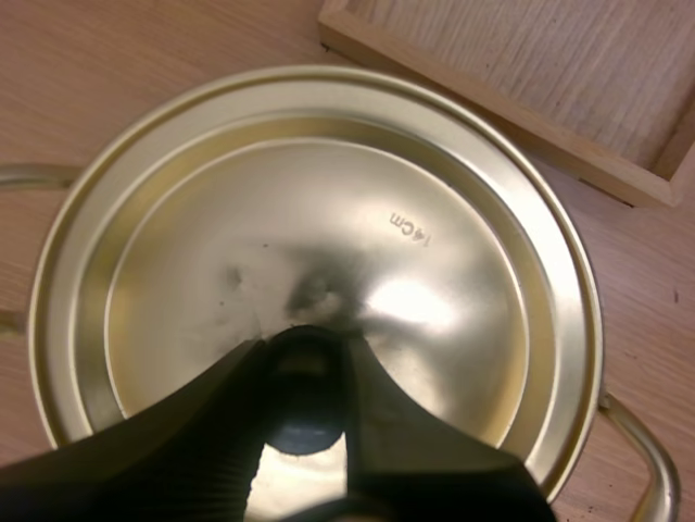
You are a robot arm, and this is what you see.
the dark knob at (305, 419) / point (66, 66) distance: 18.2 cm
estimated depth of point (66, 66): 18.1 cm
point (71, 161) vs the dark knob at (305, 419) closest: the dark knob at (305, 419)
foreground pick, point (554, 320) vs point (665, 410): point (554, 320)
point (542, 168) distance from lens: 19.0 cm
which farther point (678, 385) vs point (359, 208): point (678, 385)
